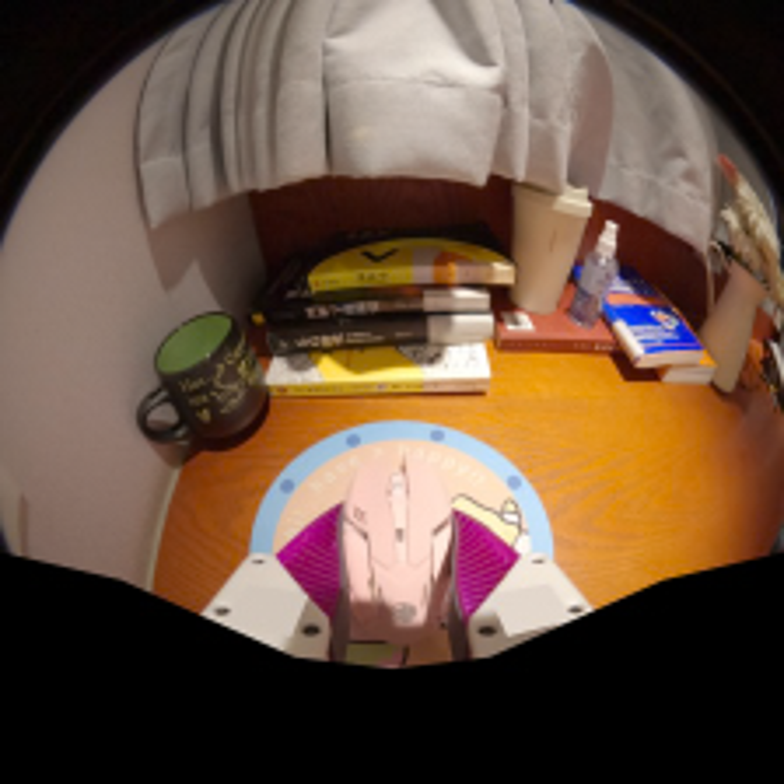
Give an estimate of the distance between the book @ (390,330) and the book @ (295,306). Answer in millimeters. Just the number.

96

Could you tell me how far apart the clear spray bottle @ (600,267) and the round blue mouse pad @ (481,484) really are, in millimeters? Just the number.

258

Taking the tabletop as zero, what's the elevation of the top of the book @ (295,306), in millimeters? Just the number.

73

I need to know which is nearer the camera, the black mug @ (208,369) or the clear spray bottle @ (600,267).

black mug

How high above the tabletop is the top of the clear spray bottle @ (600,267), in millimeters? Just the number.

148

